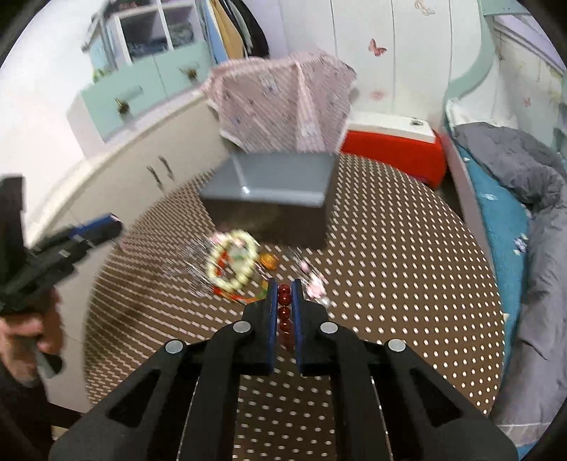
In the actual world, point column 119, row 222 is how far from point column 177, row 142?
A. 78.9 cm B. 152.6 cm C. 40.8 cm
A

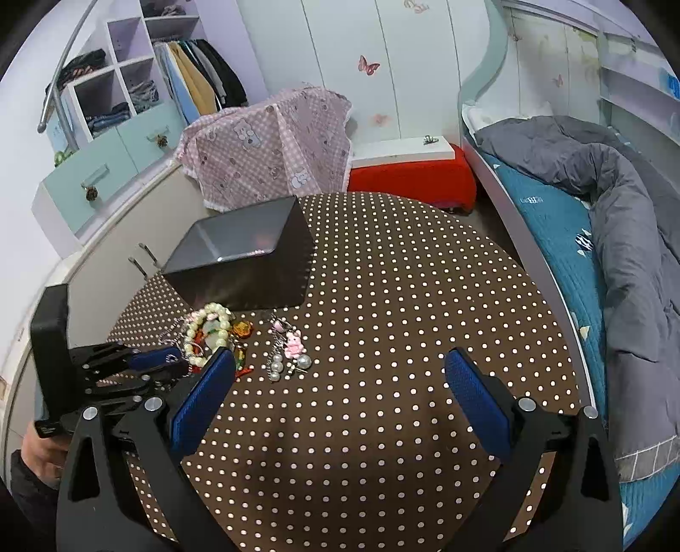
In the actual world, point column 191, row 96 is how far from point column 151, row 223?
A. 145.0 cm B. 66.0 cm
B

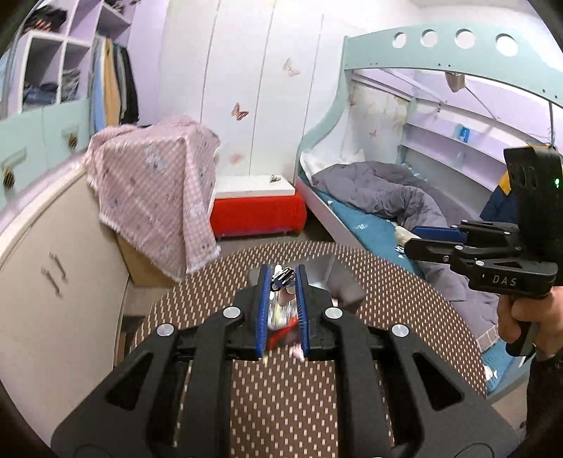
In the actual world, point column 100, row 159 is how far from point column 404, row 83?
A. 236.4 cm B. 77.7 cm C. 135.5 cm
A

